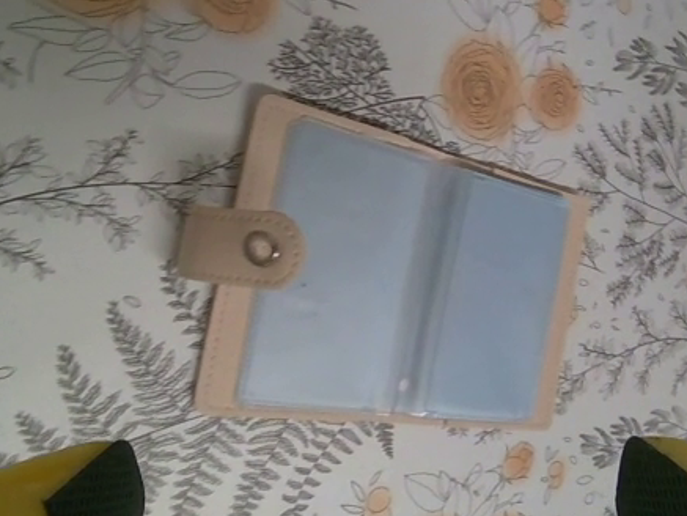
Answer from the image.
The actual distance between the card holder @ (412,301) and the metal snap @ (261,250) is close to 74 millimeters.
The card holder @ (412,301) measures 103 millimeters across.
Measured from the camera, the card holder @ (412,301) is 225 millimeters away.
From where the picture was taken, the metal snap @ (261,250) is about 170 millimeters away.
